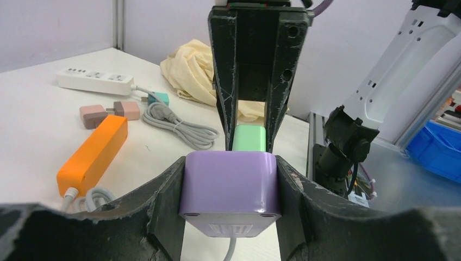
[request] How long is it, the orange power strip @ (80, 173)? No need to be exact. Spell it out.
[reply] fifteen centimetres
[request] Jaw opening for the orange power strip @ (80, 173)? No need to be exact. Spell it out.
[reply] five centimetres
